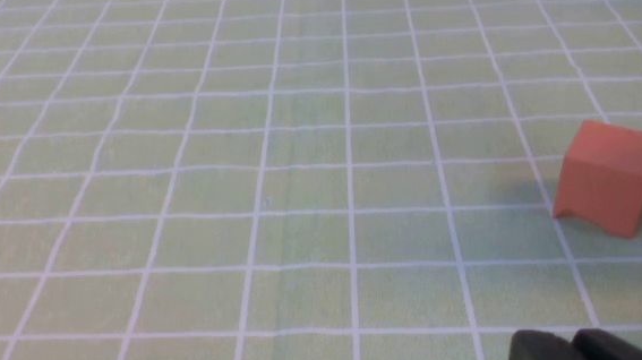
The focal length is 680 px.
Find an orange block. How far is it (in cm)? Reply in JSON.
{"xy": [608, 177], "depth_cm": 31.0}
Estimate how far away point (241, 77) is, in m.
0.475
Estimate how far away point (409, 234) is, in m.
0.337
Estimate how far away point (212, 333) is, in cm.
30.0
